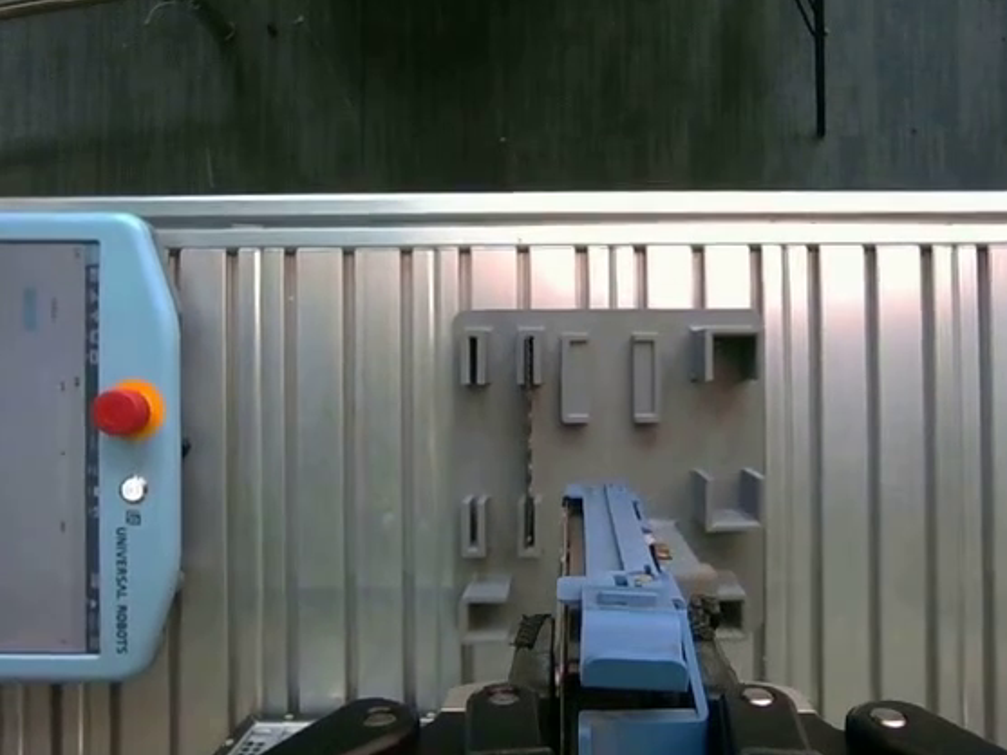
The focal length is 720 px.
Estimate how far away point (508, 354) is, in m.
0.474
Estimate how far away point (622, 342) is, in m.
0.476
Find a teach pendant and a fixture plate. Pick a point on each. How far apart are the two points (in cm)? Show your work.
Teach pendant: at (65, 450), depth ~ 44.5 cm
Fixture plate: at (608, 430), depth ~ 47.5 cm
Offset across the image ~ 34.2 cm
Depth offset = 47.5 - 44.5 = 3.0 cm
Straight-line distance = sqrt(offset across the image**2 + depth offset**2) = sqrt(34.2**2 + 3.0**2) = 34.3 cm
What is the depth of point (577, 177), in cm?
131.8
